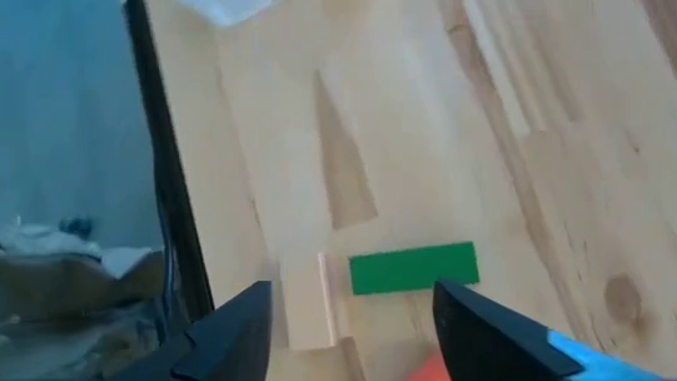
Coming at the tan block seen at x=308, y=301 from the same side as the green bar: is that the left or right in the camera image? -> right
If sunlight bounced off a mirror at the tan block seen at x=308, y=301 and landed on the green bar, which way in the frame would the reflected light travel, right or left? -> right
